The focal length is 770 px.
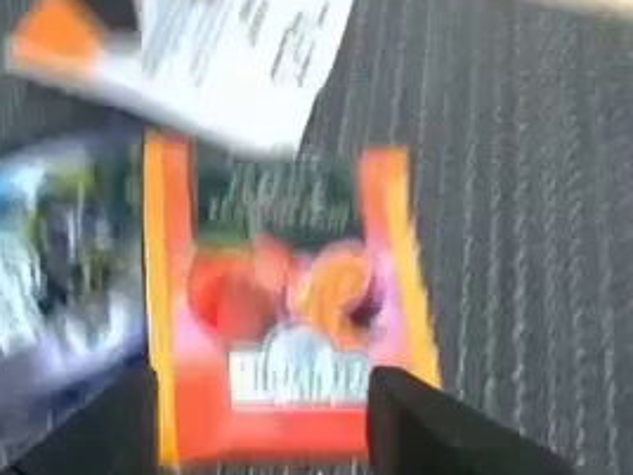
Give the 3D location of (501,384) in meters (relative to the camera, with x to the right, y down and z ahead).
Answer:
(0.042, 0.034, 0.186)

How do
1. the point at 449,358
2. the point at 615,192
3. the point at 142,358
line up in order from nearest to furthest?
the point at 142,358, the point at 449,358, the point at 615,192

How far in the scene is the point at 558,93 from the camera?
244mm

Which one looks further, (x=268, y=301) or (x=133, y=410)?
(x=268, y=301)

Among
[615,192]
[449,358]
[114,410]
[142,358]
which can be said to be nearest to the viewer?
[114,410]

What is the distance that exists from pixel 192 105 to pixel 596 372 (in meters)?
0.12

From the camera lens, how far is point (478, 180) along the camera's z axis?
0.715 ft

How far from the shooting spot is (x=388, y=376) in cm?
10.4

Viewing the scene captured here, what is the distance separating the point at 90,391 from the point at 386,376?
7.5 centimetres

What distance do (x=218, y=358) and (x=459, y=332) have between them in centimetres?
6.2

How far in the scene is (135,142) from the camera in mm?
191

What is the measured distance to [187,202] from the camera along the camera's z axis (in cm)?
18.0

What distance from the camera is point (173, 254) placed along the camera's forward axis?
0.17m

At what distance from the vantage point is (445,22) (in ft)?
0.82

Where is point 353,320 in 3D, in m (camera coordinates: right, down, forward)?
(0.008, 0.019, 0.177)

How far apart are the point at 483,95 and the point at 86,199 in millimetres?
120

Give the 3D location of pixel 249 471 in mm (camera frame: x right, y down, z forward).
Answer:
(-14, 49, 158)

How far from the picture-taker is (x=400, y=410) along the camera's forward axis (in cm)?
9.4

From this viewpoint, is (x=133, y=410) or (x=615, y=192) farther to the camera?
(x=615, y=192)

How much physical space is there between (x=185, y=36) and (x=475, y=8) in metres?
0.10

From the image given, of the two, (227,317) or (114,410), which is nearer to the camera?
(114,410)

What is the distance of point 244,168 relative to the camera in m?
0.19
